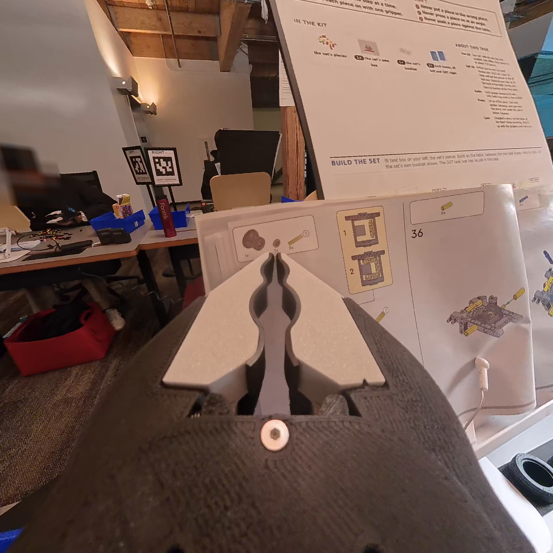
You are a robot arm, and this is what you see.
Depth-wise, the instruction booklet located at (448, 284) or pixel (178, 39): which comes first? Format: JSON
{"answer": "instruction booklet located at (448, 284)"}
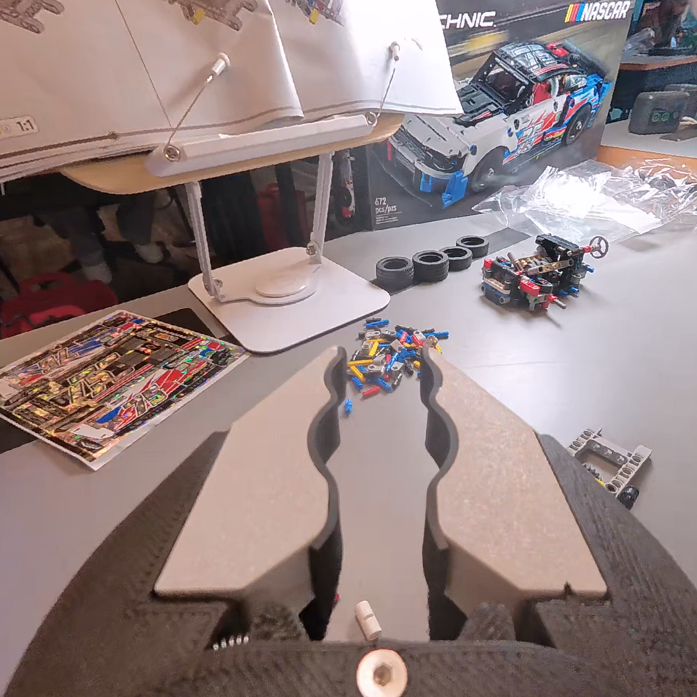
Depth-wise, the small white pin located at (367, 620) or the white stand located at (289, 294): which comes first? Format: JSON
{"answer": "small white pin"}
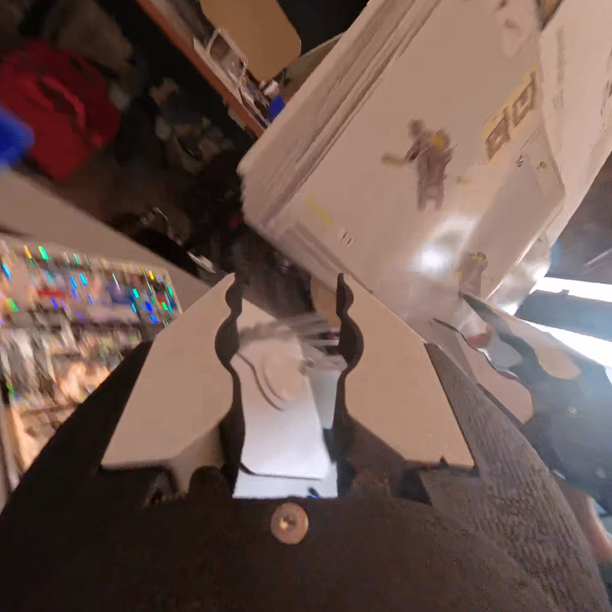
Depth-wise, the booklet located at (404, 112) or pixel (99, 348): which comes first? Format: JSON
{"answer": "booklet located at (404, 112)"}
